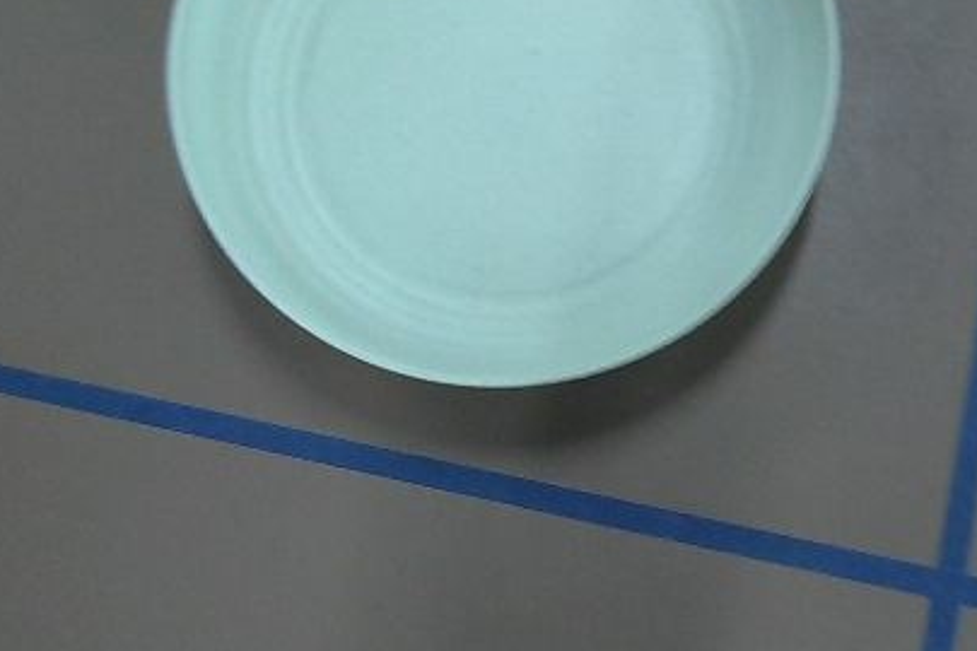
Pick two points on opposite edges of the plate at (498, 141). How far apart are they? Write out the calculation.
Real size ≈ 21.6 cm
Edge pixels: (174, 143), (826, 143)
Size in the image = 826 − 174 = 652 px
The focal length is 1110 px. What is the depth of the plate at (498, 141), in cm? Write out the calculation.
Depth = focal length × real size ÷ size in the image = 1110 × 21.6 ÷ 652 = 36.8 cm
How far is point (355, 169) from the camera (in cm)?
39.3
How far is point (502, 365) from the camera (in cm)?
37.4
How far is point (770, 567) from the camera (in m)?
0.381
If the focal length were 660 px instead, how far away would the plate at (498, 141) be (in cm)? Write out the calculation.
Depth = focal length × real size ÷ size in the image = 660 × 21.6 ÷ 652 = 21.9 cm
